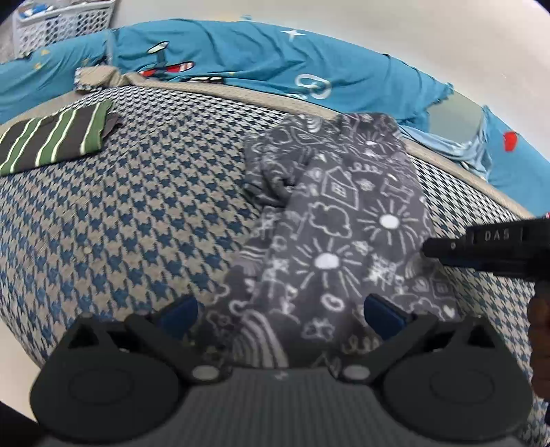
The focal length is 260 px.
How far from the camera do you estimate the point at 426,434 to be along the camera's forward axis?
0.113 feet

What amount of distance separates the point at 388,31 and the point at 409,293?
1.853ft

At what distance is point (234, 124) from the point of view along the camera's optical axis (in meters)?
0.38

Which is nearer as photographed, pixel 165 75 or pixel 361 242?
pixel 361 242

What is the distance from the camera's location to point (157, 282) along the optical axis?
177 millimetres

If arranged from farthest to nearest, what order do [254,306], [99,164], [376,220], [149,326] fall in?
[99,164]
[376,220]
[254,306]
[149,326]

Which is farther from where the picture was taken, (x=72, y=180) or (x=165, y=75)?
(x=165, y=75)

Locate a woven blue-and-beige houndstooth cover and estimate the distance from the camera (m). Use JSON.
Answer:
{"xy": [138, 223], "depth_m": 0.212}

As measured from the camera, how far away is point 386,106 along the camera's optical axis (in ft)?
1.42

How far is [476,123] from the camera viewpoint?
395 mm

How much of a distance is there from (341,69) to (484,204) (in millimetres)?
390

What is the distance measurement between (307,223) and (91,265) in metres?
0.18

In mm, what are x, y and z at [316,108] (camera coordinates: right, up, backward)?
(69, 250, -450)

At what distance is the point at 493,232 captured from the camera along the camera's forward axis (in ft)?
0.42

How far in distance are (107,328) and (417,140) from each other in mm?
542

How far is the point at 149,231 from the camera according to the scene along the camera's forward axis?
209 millimetres

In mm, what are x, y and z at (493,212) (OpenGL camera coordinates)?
(420, 49, -374)

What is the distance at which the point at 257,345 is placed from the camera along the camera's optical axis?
130 millimetres
